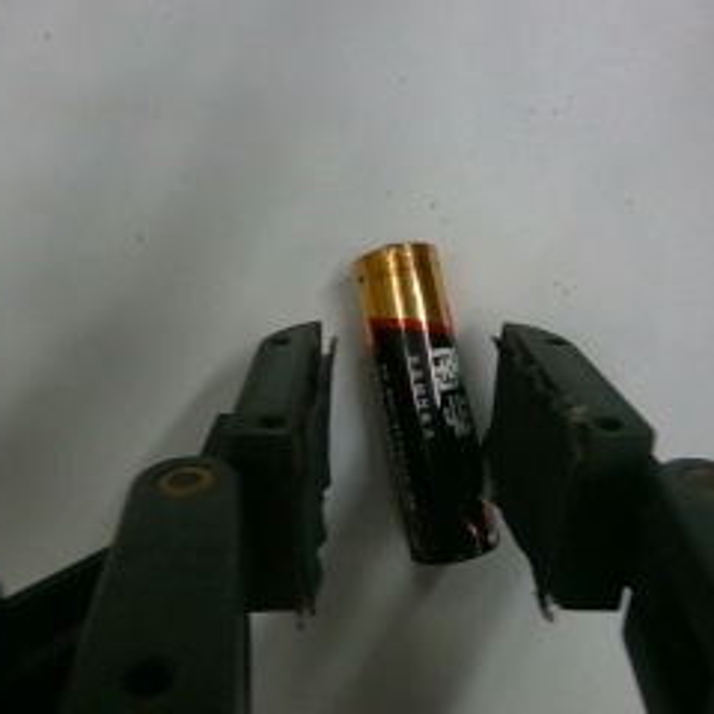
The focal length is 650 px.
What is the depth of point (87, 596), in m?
0.06
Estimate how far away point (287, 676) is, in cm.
10.5
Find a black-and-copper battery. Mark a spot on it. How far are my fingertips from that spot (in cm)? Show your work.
Where the fingertips would meet: pixel (409, 394), depth ≈ 11.2 cm
Black-and-copper battery: pixel (441, 474), depth ≈ 9.5 cm
Forward = object depth - fingertip depth = 9.5 - 11.2 = -1.7 cm
Right of the fingertips ≈ 0.3 cm
Down from the fingertips ≈ 1.1 cm
Total distance = sqrt(forward^2 + right^2 + down^2) = sqrt((-1.7)^2 + 0.3^2 + 1.1^2) = 2.0 cm
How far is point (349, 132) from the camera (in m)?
0.12
